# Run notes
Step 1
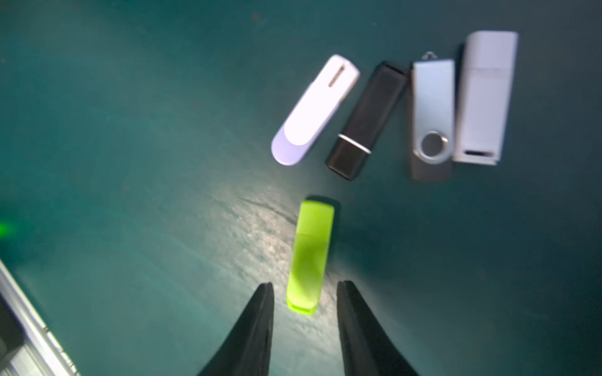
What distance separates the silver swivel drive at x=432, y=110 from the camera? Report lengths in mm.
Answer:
102 millimetres.
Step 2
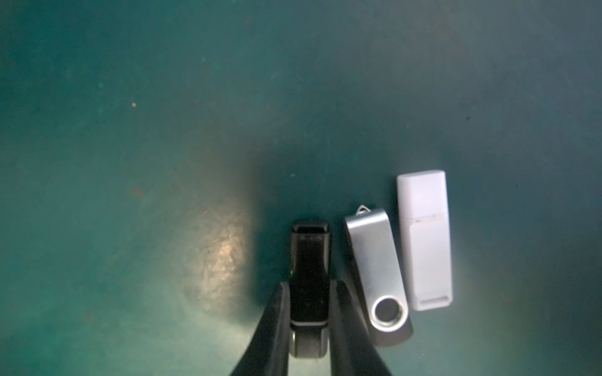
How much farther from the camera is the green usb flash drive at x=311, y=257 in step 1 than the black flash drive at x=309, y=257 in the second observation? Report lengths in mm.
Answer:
29 millimetres.
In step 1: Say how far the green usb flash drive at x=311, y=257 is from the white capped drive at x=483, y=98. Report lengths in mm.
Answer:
111 millimetres.
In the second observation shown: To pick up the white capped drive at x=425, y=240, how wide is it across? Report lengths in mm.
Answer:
20 millimetres.
